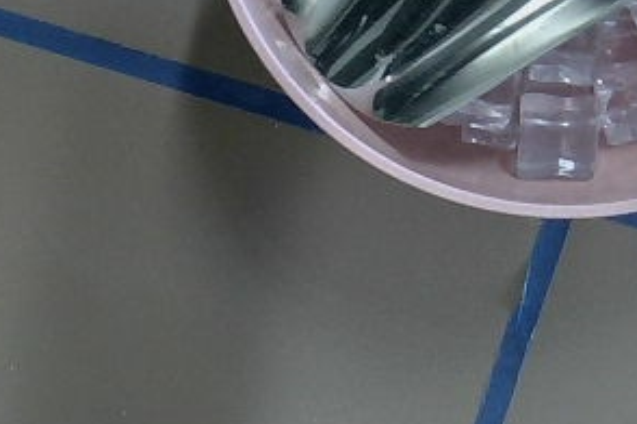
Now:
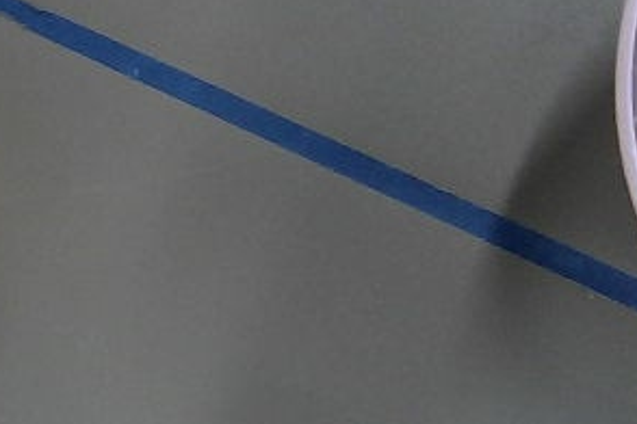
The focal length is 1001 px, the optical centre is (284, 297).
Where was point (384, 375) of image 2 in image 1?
[105, 228]
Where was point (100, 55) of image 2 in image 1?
out of view
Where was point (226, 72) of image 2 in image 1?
out of view
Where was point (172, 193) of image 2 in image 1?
out of view
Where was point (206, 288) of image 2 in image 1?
out of view
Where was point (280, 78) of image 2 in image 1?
out of view
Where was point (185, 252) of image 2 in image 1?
out of view
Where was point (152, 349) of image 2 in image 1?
out of view
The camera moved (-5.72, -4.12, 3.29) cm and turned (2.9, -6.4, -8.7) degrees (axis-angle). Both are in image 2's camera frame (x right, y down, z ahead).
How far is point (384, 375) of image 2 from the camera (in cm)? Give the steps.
In image 1: (105, 228)
Lens distortion: small
Without the rotation = (105, 228) rotated by (-2.9, 6.4, 8.7) degrees = (227, 262)
Parallax in x = 227 - 384 = -157 px
Pixels from centre = 227 - 284 = -57 px
Depth = (focal length * move right - pixels from centre * move ahead) / parallax = (1001 * (-5.72) - (-57) * 3.29) / (-157) = (-5725.72 - (-187.53)) / (-157) = -5538.19 / (-157) = 35.3 cm
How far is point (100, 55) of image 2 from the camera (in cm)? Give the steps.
In image 1: out of view, so can't triangulate
Estimated depth ≈ 37.2 cm
